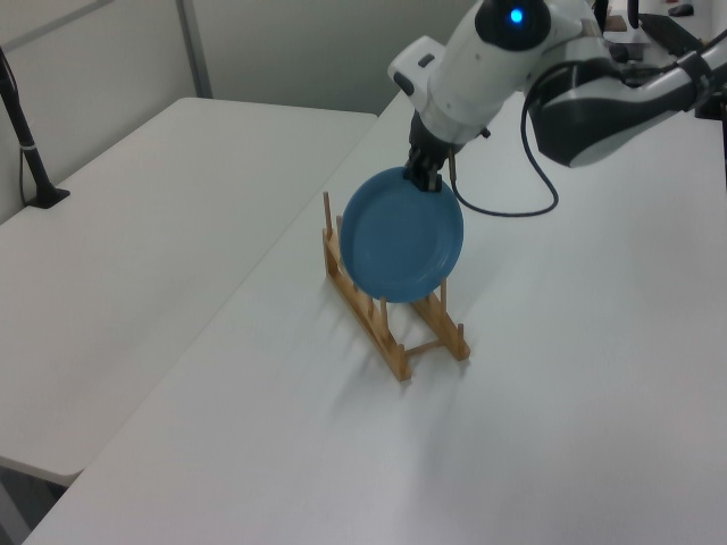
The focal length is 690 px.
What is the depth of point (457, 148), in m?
0.842
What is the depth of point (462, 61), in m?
0.682
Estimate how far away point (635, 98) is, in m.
0.692
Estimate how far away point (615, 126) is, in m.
0.687
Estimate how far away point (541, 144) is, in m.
0.745
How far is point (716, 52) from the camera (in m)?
0.684
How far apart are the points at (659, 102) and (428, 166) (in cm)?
28.5
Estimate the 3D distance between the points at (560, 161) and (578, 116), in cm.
5.8
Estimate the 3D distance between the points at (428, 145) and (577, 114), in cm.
20.3
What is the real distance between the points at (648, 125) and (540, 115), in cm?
10.9
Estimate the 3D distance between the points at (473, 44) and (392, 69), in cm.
15.3
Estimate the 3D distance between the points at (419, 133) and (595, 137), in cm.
22.3
